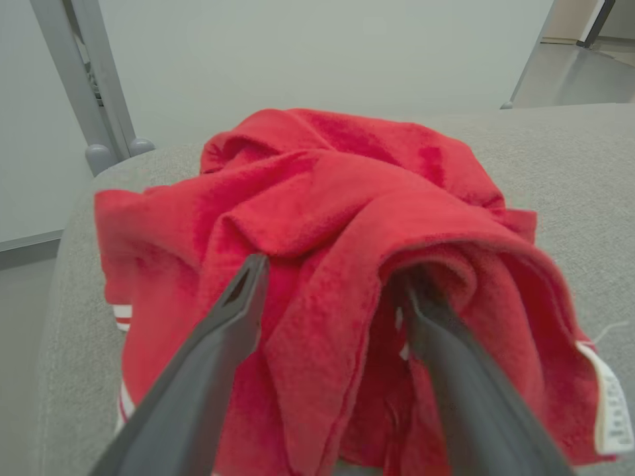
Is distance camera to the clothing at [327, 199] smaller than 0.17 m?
Yes.
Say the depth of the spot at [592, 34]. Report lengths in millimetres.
2887
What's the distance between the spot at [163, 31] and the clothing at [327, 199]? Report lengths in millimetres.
545
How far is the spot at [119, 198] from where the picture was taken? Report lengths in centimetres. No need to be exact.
13
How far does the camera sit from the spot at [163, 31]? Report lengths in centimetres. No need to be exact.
49
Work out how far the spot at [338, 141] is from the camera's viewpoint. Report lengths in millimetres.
171
